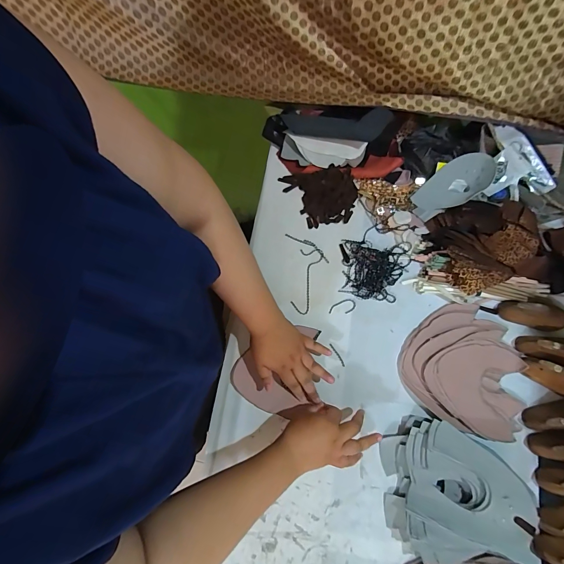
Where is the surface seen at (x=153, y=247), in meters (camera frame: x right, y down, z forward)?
(-0.110, -0.029, 0.267)

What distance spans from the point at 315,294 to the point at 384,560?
0.46 m

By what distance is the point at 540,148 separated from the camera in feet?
2.26

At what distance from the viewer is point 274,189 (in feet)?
2.31

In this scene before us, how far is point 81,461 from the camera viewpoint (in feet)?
0.69

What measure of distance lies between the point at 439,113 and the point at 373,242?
0.33 m

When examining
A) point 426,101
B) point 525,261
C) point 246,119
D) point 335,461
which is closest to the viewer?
point 335,461

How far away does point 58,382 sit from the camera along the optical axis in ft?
0.65

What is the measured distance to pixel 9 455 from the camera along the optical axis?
6.74 inches

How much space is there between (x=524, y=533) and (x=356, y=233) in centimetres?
56.4

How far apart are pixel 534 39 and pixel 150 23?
759 millimetres

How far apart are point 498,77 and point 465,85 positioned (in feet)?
0.18

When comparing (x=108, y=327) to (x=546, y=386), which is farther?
(x=546, y=386)

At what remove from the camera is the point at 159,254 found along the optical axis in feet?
0.90

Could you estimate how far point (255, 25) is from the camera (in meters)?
0.67

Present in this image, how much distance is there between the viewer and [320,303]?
24.80 inches

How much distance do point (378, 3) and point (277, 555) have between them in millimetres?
971

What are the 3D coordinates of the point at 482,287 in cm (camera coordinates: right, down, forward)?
(39.1, 1.0, 61.0)

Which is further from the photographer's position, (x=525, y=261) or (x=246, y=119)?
(x=246, y=119)

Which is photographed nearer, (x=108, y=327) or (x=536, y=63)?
(x=108, y=327)

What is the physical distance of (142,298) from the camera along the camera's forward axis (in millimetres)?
257

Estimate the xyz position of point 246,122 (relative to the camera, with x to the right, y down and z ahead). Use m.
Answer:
(-0.092, -0.414, 0.813)

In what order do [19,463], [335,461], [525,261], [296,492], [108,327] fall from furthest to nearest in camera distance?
[525,261]
[296,492]
[335,461]
[108,327]
[19,463]
